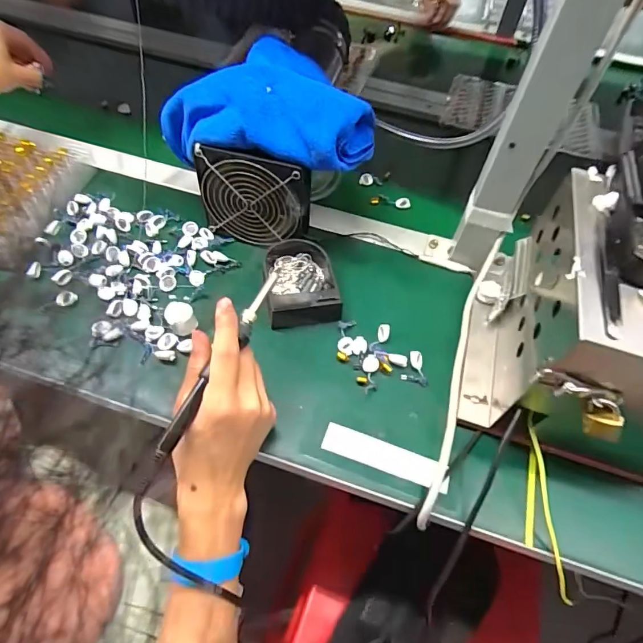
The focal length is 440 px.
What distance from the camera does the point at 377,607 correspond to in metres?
0.525

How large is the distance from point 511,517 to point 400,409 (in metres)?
0.130

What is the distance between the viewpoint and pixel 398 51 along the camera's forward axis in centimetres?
104.8

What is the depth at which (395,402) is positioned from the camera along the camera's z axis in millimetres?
431

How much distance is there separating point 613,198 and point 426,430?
0.829ft

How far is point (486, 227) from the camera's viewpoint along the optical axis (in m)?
0.491

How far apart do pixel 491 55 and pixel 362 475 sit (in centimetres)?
97.1

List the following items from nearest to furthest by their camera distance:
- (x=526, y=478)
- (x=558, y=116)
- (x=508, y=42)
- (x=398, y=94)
(x=526, y=478), (x=558, y=116), (x=398, y=94), (x=508, y=42)

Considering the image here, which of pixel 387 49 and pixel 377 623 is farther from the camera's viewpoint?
pixel 387 49

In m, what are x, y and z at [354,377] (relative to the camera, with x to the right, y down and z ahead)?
(0.033, 0.056, 0.442)

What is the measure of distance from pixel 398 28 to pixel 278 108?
0.797m

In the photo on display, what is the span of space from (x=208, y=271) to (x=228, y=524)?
27.4 cm

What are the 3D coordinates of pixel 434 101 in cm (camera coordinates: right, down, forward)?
(20.3, -39.6, 79.4)

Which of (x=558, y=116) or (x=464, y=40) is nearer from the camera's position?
(x=558, y=116)

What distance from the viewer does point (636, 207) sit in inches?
13.66

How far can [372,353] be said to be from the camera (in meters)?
0.448

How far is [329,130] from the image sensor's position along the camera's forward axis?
429 mm

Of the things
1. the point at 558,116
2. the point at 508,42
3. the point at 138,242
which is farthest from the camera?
the point at 508,42

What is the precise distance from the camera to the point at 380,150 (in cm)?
79.4

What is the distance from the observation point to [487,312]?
0.488m

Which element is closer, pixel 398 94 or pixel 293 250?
pixel 293 250

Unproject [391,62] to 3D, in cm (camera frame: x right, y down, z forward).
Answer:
(16.7, -61.6, 105.0)

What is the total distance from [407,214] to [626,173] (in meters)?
0.274
